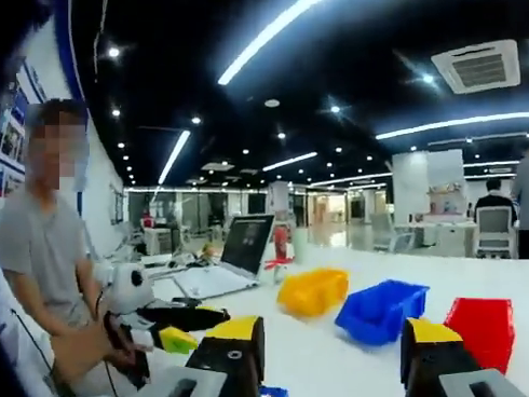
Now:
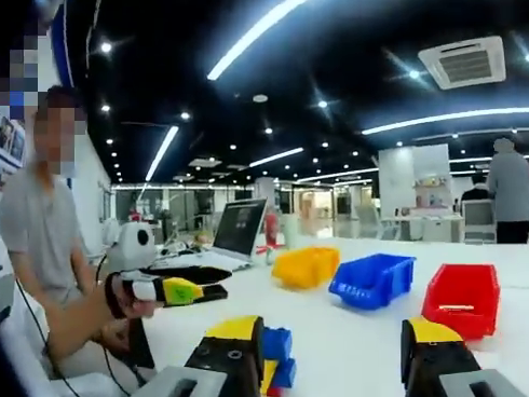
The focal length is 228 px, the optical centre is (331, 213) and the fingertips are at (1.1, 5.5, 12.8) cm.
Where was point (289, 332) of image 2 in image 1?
[286, 391]
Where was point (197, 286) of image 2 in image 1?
[192, 339]
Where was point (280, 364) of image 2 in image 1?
out of view
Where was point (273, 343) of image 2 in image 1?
out of view
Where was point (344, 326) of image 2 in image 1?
[350, 363]
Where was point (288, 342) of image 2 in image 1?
out of view
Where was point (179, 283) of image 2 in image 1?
[176, 335]
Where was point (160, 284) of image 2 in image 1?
[156, 333]
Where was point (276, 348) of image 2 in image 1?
out of view
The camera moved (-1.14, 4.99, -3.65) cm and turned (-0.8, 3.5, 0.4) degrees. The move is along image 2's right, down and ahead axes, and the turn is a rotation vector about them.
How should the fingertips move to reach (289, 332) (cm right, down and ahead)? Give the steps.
Match in image 1: (286, 391)
Lens distortion: too large to triangulate
Depth ≈ 20.1 cm
Right of the camera ≈ -4.1 cm
Down from the camera ≈ 11.8 cm
Offset = (right, down, depth) − fingertips = (-4.1, 11.8, 20.1) − (1.1, 5.5, 12.8) = (-5.2, 6.3, 7.3) cm
Between the fingers? no
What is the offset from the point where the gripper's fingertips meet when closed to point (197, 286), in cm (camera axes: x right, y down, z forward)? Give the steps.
Match in image 1: (192, 339)
Lens distortion: too large to triangulate
Depth ≈ 20.0 cm
Right of the camera ≈ -14.1 cm
Down from the camera ≈ 7.7 cm
Offset = (right, down, depth) − fingertips = (-14.1, 7.7, 20.0) − (1.1, 5.5, 12.8) = (-15.2, 2.2, 7.2) cm
Between the fingers? no
